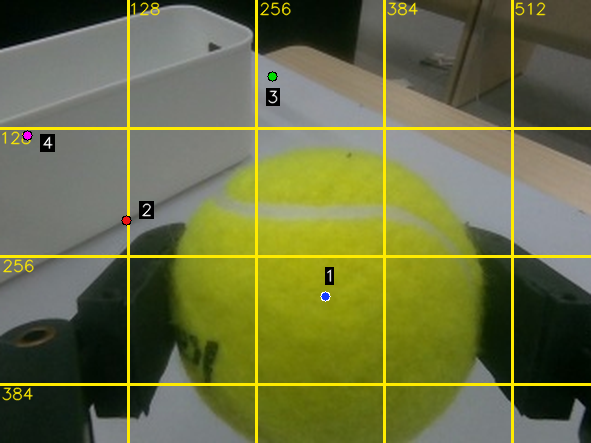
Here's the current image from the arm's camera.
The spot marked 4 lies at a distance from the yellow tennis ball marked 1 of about twenty centimetres.
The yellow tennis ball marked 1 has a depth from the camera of six centimetres.
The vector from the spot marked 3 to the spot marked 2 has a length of twenty-four centimetres.
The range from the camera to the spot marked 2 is twenty-seven centimetres.
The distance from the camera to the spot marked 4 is nineteen centimetres.
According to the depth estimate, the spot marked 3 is forty-three centimetres from the camera.
